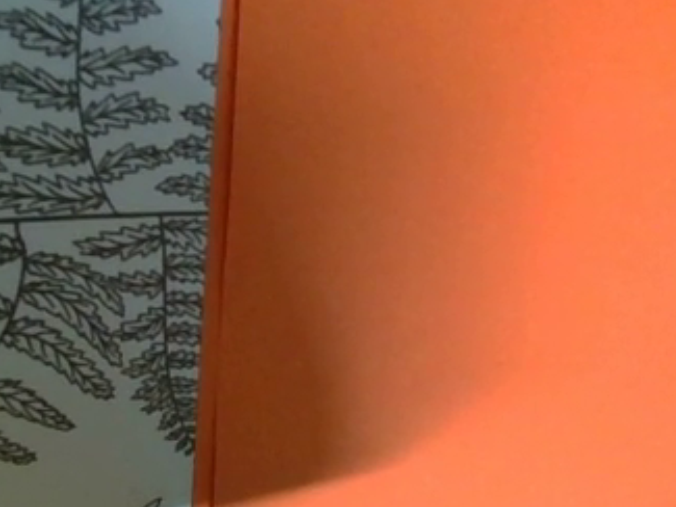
Prompt: the depth at pixel column 42, row 181? Report lengths in cm. Use a full sentence.
Response: From where the picture was taken, pixel column 42, row 181 is about 7.0 cm away.

Prompt: Tell me the distance from the viewpoint to pixel column 144, row 190. Report lengths in cm. Use a full sentence.
Response: Relative to the camera, pixel column 144, row 190 sits at a depth of 7.5 cm.

Prompt: Depth difference? pixel column 325, row 366 vs. pixel column 30, row 262. Report lengths in cm. Use a full sentence.
Response: The depth gap between pixel column 30, row 262 and the farther pixel column 325, row 366 is 2.4 cm.

Prompt: Is pixel column 57, row 345 nearer than 3 cm to the camera or not?
Response: No

Prompt: Say the depth of pixel column 300, row 244. Report lengths in cm. Use a full sentence.
Response: Pixel column 300, row 244 lies at roughly 8.8 cm from the camera.

Prompt: Pixel column 371, row 212 is how far from the camera? Report lengths in cm. Use a full sentence.
Response: Measured from the camera, pixel column 371, row 212 is 9.2 cm away.

Prompt: What is the Euclidean distance between pixel column 300, row 244 and pixel column 144, row 190? Report lengths in cm. Reply in plain English.
Response: Straight-line distance, pixel column 300, row 244 to pixel column 144, row 190: 1.9 cm.

